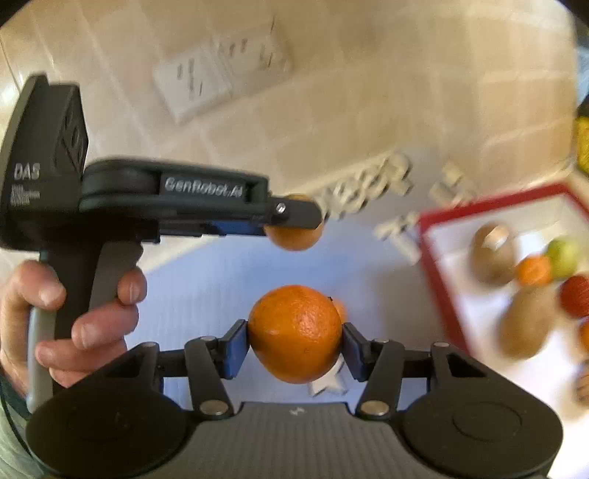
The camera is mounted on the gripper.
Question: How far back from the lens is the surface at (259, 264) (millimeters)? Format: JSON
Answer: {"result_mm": 369}

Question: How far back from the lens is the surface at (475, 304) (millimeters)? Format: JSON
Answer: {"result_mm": 227}

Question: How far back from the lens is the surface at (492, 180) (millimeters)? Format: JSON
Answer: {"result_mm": 283}

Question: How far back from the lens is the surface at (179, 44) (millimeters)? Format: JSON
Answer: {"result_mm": 260}

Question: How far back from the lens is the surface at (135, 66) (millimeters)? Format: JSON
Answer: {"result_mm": 261}

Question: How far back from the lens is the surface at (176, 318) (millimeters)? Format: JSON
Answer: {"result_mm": 352}

